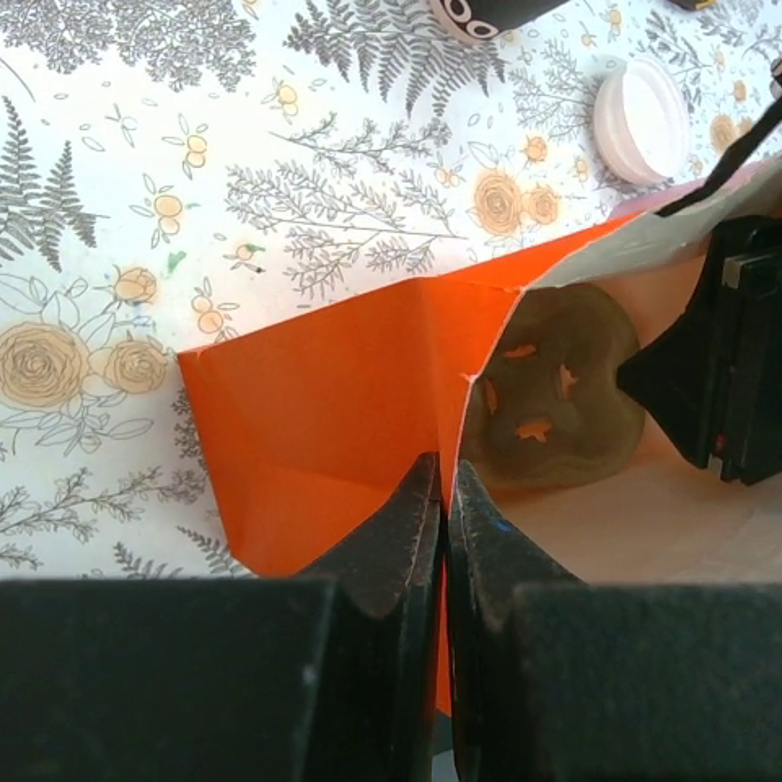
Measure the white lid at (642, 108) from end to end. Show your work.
True span ≈ 9.6 cm
Edges: (642, 57), (642, 184)
Span in pixels = 184 - 57 = 127 px
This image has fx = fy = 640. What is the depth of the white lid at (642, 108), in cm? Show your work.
Depth = focal length × true span / span in pixels = 640 × 9.6 / 127 = 48.4 cm
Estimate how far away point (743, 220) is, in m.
0.22
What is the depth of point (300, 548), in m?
0.24
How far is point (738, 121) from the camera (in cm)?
59.2
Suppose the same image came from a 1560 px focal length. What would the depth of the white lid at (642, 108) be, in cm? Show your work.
Depth = focal length × true span / span in pixels = 1560 × 9.6 / 127 = 117.9 cm
